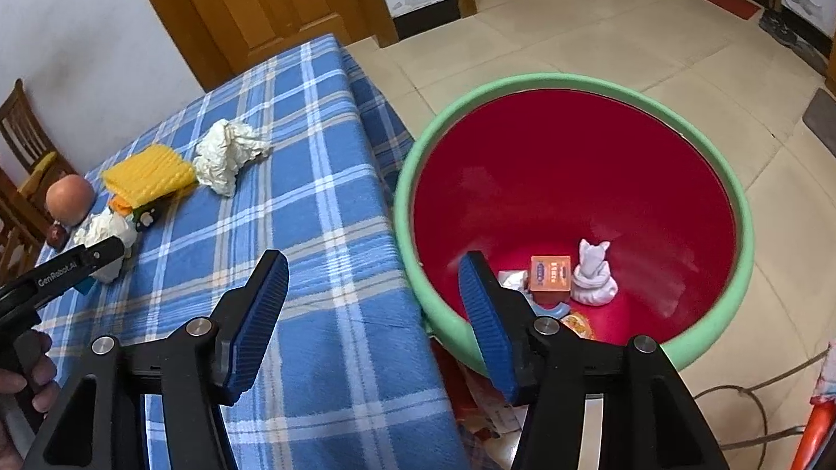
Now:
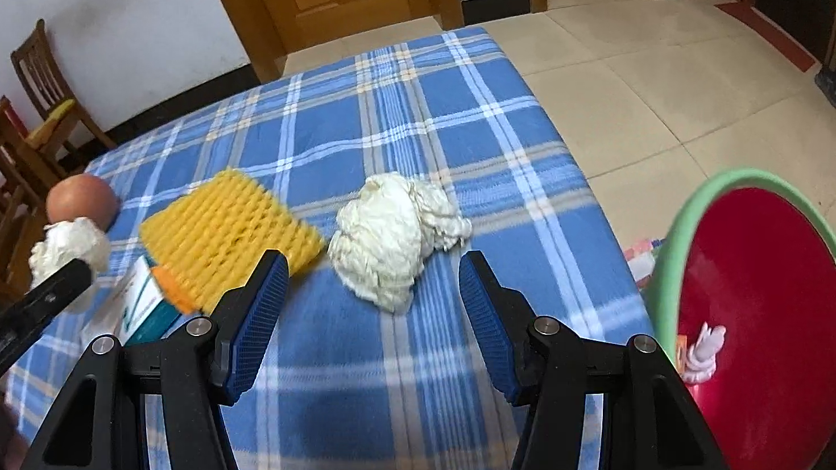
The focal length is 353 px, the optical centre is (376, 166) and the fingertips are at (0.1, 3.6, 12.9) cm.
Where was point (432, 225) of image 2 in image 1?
[240, 143]
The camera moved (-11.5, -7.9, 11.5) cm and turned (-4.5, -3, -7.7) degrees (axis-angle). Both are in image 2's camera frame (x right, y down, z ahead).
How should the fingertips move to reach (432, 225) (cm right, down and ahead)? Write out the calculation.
Same point in image 1: (240, 143)
Lens distortion: too large to triangulate
Estimated depth ~ 15.6 cm
Right of the camera = (x - centre x) * depth / focal length = (432 - 376) * 15.6 / 353 = 2.5 cm
Down from the camera = (y - centre y) * depth / focal length = (225 - 166) * 15.6 / 353 = 2.6 cm
Offset = (right, down, depth) - fingertips = (2.5, 2.6, 15.6) - (0.1, 3.6, 12.9) = (2.4, -1.0, 2.7) cm
Is that point where the fingertips would close? no
